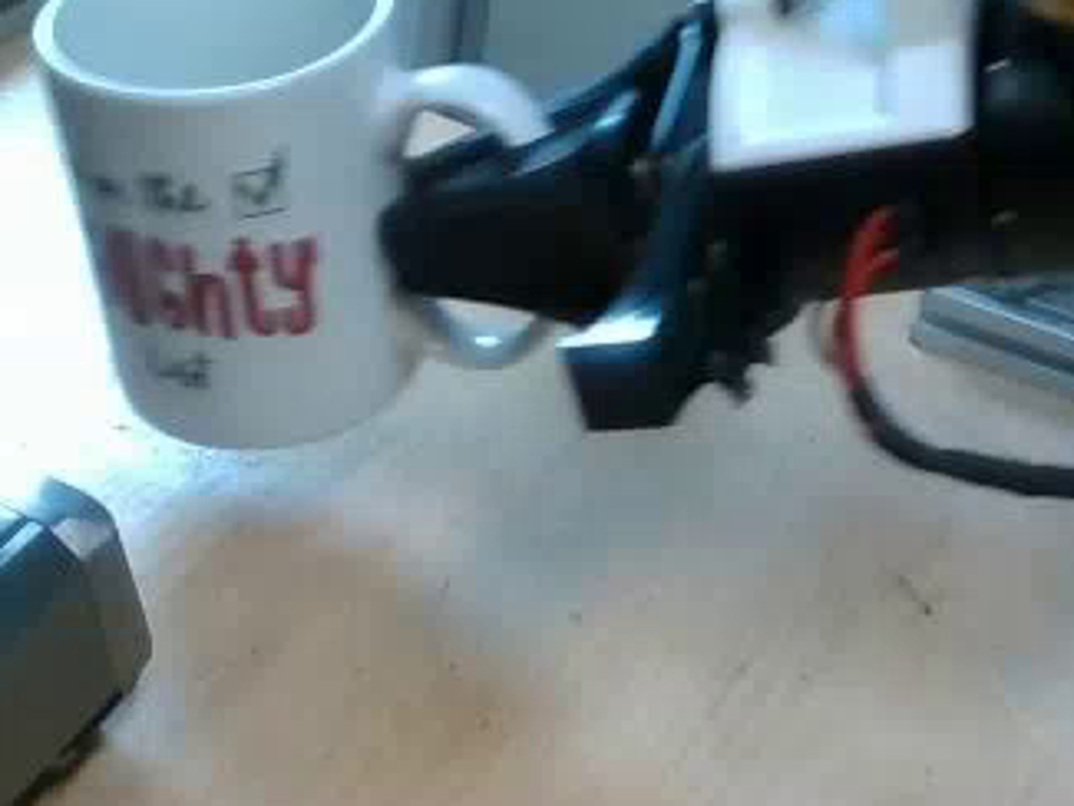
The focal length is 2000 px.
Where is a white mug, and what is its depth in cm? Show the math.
Location: (232, 100)
Edges: (86, 229), (544, 115)
Apparent size = sqrt((544 - 86)**2 + (229 - 115)**2) = 472 px
Physical size ~ 10.7 cm
Distance from the camera = focal length * physical size / apparent size = 2000 * 10.7 / 472 = 45.3 cm
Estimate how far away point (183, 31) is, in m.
0.48
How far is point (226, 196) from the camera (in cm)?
43.4
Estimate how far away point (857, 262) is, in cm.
40.1
